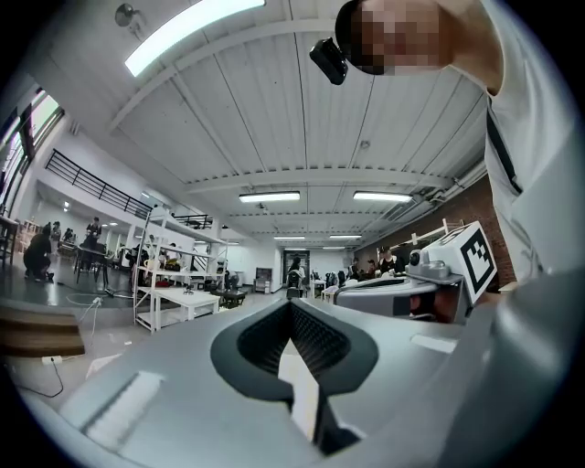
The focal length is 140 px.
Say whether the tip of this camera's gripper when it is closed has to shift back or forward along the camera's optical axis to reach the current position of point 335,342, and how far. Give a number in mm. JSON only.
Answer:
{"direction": "back", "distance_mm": 50}

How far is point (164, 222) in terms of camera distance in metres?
1.705

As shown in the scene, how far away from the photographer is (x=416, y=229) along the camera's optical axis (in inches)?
134.22

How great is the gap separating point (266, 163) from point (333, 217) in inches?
105.51

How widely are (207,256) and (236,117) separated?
9.394 ft

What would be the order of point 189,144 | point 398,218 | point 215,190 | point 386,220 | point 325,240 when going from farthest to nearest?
point 325,240
point 386,220
point 398,218
point 215,190
point 189,144

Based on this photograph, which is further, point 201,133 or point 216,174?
point 216,174

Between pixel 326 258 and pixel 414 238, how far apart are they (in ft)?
10.388

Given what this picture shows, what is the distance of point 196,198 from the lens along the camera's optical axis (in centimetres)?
299.4

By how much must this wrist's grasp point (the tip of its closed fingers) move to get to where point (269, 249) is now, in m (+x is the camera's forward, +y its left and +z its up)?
(5.034, 0.842, -0.554)

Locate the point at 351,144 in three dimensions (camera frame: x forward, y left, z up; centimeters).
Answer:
(171.9, -87.1, 128.0)

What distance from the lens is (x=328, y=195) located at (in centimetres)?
311.2

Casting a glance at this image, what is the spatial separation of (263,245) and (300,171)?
349.9 centimetres

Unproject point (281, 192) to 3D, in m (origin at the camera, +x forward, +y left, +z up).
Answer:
(2.461, 0.187, 0.742)

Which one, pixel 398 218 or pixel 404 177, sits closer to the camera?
pixel 404 177

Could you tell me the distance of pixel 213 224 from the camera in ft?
12.720

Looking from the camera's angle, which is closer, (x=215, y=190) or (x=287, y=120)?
(x=287, y=120)

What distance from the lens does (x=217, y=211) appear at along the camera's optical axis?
3840 millimetres

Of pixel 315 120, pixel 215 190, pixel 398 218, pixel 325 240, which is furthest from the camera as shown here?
pixel 325 240

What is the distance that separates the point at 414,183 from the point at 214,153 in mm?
3597

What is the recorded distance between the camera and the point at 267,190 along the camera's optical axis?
297.8 cm

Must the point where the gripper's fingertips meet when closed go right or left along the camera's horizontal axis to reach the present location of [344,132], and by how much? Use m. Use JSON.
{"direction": "right", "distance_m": 0.698}

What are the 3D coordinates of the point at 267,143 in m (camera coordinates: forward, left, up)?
(1.786, 0.346, 1.289)

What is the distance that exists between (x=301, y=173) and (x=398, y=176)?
5.925 feet

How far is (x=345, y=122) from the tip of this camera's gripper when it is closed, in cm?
203.3

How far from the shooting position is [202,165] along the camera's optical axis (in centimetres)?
212.8

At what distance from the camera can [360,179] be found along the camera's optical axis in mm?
2143
